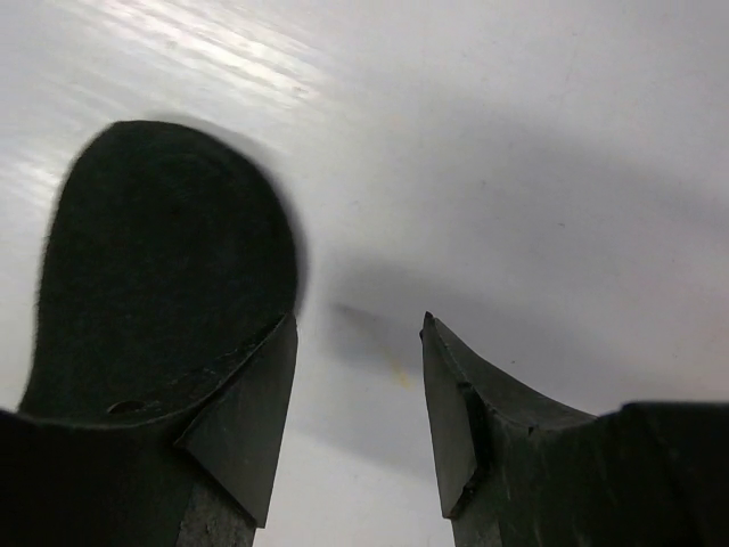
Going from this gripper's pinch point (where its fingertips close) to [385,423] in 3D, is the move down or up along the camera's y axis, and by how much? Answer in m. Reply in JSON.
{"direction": "down", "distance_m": 0.045}

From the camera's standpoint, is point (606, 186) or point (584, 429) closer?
point (584, 429)

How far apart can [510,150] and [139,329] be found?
0.152 meters

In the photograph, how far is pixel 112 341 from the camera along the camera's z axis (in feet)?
0.564

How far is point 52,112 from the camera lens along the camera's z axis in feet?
0.491

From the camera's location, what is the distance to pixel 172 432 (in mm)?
60

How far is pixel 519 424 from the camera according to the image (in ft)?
0.202

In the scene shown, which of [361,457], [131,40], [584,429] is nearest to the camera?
[584,429]

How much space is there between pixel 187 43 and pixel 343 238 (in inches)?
3.19

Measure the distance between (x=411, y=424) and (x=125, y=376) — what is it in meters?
0.117

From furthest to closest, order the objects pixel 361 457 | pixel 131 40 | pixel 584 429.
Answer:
pixel 361 457 > pixel 131 40 > pixel 584 429

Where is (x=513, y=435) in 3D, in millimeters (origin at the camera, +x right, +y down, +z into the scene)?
(17, 20, 54)

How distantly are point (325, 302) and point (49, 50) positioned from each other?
123mm

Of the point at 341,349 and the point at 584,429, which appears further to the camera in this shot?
the point at 341,349

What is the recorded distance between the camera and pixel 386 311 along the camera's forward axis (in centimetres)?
17.1

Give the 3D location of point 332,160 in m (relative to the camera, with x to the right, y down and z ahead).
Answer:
(-0.014, -0.038, 0.154)

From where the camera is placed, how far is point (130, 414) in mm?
69

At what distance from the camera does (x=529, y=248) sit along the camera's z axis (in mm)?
164

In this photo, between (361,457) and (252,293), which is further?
(361,457)

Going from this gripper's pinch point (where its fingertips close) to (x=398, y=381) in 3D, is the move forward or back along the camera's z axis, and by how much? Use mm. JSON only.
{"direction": "forward", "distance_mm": 32}

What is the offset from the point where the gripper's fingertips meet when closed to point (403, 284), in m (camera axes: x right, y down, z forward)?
(0.017, -0.014, 0.019)

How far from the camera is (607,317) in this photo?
0.564 ft

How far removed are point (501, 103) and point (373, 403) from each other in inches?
4.87

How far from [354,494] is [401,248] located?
114 millimetres

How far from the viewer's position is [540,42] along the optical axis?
14.3 cm

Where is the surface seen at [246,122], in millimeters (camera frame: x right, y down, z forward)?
(-43, -50, 150)

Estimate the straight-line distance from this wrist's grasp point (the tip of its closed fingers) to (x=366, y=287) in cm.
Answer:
2.3
